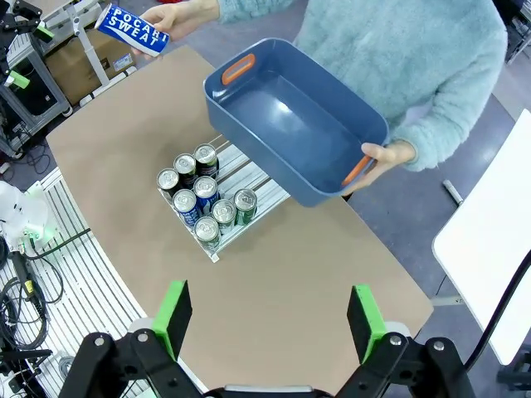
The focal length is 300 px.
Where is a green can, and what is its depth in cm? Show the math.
Position in the image: (205, 228)
Edge pixels: (197, 237), (219, 230)
Span in pixels = √((219 - 197)² + (237 - 230)²) = 23 px
True span ≈ 4.8 cm
Depth = focal length × true span / span in pixels = 300 × 4.8 / 23 = 62.6 cm
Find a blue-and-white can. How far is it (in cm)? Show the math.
Position in the image: (185, 201)
Edge pixels: (179, 212), (196, 202)
Span in pixels = √((196 - 179)² + (212 - 202)²) = 20 px
True span ≈ 4.3 cm
Depth = focal length × true span / span in pixels = 300 × 4.3 / 20 = 64.5 cm
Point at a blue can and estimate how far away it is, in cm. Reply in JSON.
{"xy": [129, 31], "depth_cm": 40.0}
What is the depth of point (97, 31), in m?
1.57
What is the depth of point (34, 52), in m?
1.14
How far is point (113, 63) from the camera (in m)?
1.76
